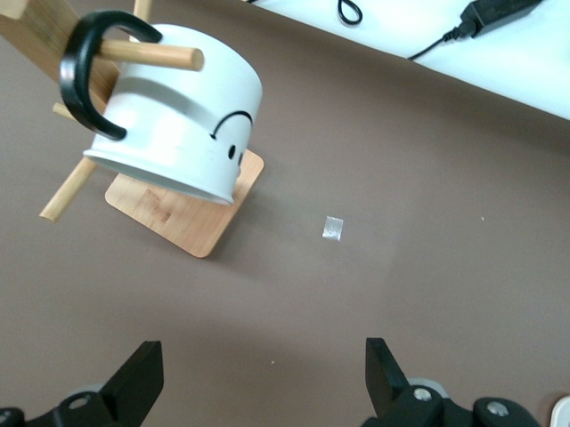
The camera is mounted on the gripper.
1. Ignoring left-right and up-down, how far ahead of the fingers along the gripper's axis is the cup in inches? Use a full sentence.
Depth-wise, along the approach, the cup lies in front of the fingers by 1.3in.
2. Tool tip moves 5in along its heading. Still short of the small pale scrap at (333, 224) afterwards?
Yes.
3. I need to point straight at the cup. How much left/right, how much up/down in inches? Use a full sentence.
Getting the TCP in line with the cup takes 2.1in to the left and 4.2in up.
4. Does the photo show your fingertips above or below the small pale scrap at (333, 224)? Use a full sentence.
In the photo, the fingertips are below the small pale scrap at (333, 224).
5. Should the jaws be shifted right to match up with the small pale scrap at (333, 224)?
Yes.
